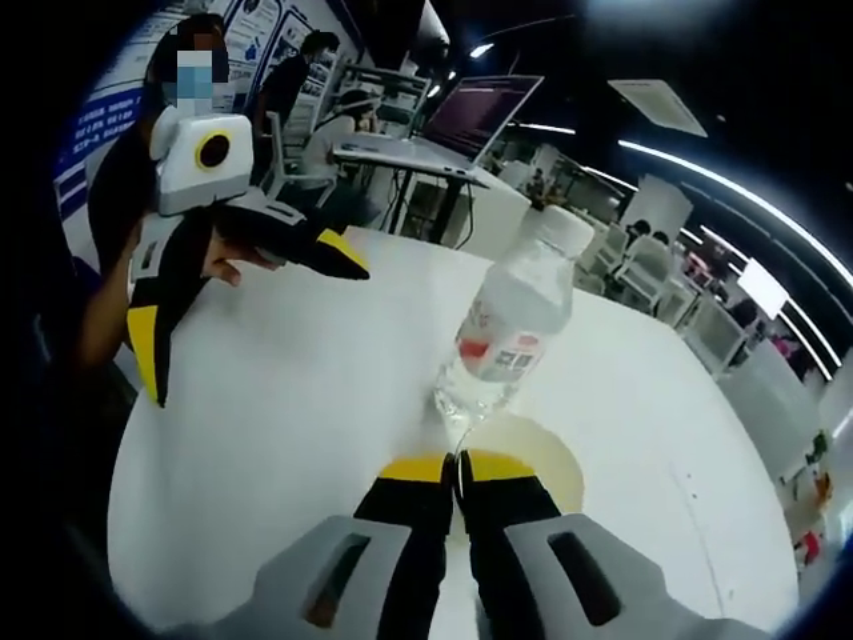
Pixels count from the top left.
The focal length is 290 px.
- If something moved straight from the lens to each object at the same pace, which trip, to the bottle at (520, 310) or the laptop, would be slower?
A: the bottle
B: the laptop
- B
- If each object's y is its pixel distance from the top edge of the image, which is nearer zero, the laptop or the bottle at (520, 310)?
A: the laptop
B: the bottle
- A
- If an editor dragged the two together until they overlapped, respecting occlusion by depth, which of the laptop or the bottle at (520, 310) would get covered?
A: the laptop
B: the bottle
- A
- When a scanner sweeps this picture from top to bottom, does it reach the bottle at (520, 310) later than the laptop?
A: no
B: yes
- B
